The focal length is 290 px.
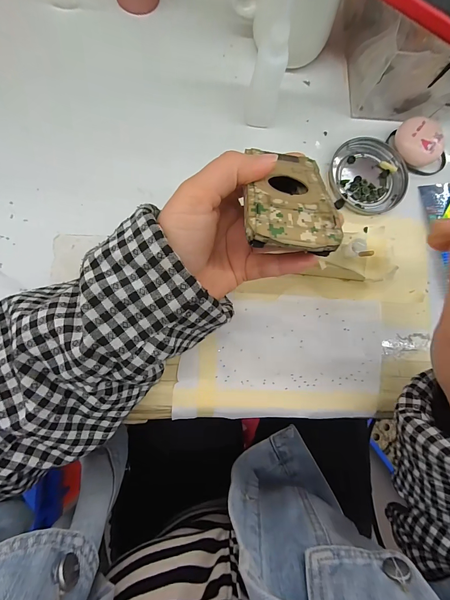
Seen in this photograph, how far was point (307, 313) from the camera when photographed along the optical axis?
0.27 m

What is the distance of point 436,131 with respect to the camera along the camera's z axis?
28.2cm

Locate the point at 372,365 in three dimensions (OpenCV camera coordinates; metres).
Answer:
(0.137, 0.062, 0.267)

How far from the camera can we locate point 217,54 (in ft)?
0.99

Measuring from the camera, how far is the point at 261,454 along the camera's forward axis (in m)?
0.42

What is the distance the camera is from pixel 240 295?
10.40 inches

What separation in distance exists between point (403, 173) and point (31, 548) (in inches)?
16.40

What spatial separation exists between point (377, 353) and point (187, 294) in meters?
0.21

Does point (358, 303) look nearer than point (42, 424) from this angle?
No

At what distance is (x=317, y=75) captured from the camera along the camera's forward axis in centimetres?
30.6

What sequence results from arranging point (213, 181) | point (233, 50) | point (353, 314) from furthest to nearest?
point (233, 50) → point (353, 314) → point (213, 181)

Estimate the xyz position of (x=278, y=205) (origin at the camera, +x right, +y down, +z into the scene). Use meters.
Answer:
(0.028, -0.050, 0.152)

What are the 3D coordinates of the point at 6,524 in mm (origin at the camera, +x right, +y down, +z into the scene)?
(-149, 153, 195)

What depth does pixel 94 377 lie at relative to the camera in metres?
0.16

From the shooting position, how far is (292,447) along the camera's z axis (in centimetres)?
42.5

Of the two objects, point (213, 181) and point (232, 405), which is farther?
point (232, 405)

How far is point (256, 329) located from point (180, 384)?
0.270ft

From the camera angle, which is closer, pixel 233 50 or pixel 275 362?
pixel 275 362

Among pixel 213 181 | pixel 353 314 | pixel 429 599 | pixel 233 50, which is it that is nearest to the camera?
pixel 213 181

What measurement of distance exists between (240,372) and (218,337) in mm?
37

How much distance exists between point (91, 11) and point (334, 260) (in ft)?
1.17

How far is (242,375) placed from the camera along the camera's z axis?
0.25 m

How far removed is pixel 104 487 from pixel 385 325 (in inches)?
11.71
